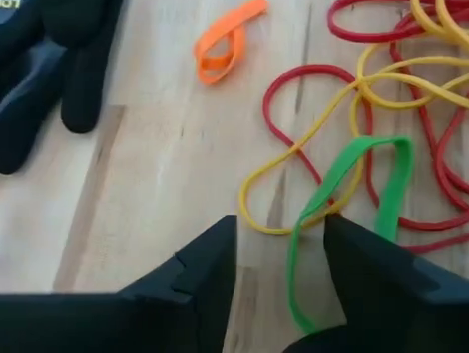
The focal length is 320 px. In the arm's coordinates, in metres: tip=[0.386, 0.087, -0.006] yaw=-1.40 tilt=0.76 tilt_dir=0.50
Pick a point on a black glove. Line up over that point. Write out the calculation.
Black glove: pixel (24, 42)
Where the gripper would land: (286, 233)
Error right in the picture: about -0.112 m
Error up in the picture: about 0.087 m
Picture right, in the arm's axes = (cos(yaw), sin(yaw)) = (cos(-1.40), sin(-1.40)) = (0.170, -0.985)
Picture up, in the arm's axes = (-sin(yaw), cos(yaw)) = (0.985, 0.170)
Move = error right * picture right + error up * picture up = -0.112 * (0.170, -0.985) + 0.087 * (0.985, 0.170) = (0.067, 0.125) m
New position = tip + move = (0.386, 0.087) + (0.067, 0.125) = (0.453, 0.212) m
Length of the move = sqrt(0.067^2 + 0.125^2) = 0.142 m
Lined up before moving (within 0.02 m)? 0.142 >= 0.02, so no
